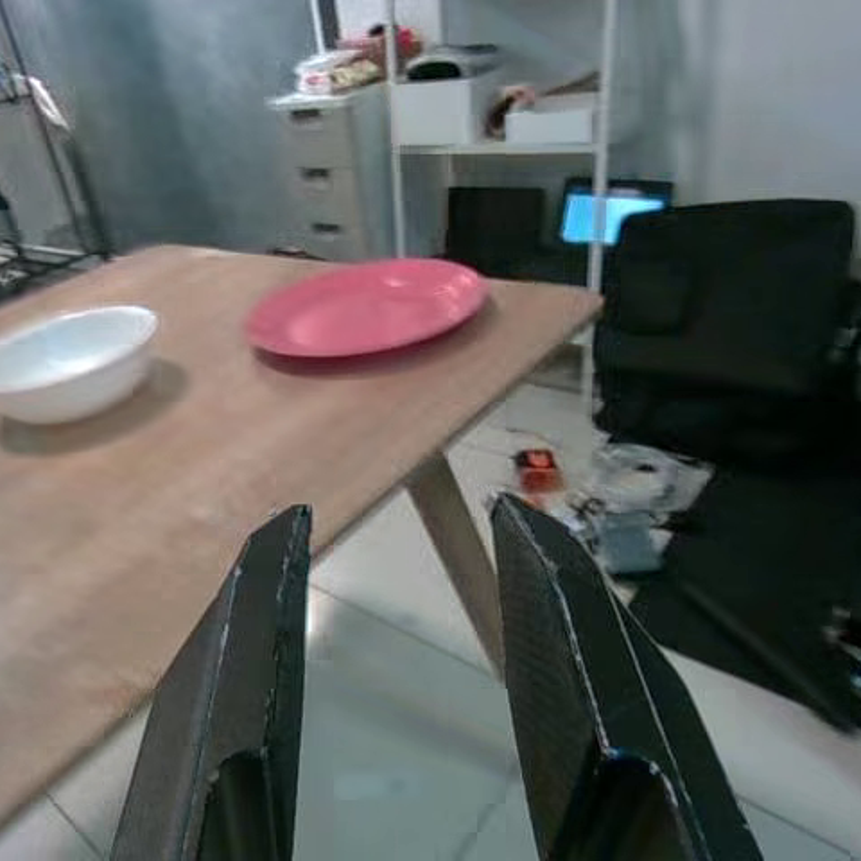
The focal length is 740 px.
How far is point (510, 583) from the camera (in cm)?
9.7
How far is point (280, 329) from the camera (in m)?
0.624
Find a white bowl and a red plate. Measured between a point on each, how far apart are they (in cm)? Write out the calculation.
White bowl: at (17, 368), depth ≈ 59.3 cm
Red plate: at (379, 305), depth ≈ 64.1 cm
Offset across the image ≈ 30.0 cm
Depth offset = 64.1 - 59.3 = 4.8 cm
Distance = sqrt(offset across the image^2 + depth offset^2) = sqrt(30.0^2 + 4.8^2) = 30.4 cm
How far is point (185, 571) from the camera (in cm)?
38.6
